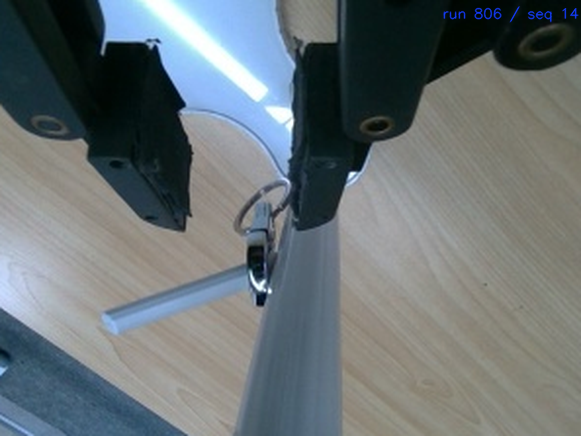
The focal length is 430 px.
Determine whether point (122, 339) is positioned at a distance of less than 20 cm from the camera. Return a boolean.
False
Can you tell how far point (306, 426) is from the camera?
7.8 cm
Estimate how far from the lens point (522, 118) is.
24.0 cm
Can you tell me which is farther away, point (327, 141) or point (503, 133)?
Point (503, 133)
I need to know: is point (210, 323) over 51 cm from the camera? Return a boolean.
False
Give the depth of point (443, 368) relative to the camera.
32.3 cm
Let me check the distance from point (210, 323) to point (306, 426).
25.5 cm
